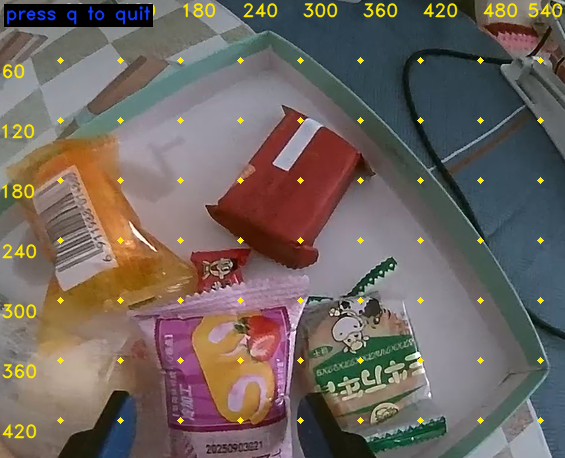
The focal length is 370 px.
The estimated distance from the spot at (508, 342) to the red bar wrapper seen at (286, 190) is 5.0 in.
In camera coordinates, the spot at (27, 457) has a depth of 4.1 in.
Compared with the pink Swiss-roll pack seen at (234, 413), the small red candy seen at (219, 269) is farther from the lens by 2.0 in.
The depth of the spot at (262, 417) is 4.4 in.
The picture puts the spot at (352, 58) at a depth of 9.2 in.
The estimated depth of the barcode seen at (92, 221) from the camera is 5.2 in.
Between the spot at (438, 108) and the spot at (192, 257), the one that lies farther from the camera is the spot at (438, 108).
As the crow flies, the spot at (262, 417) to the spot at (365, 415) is 1.7 in.
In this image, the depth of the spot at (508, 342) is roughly 5.9 in.
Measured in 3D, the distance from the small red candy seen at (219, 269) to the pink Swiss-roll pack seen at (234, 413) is 2.6 in.
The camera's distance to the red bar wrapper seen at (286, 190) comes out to 6.3 in.
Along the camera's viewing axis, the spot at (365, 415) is 5.0 in out.
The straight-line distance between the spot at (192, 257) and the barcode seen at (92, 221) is 2.1 in.
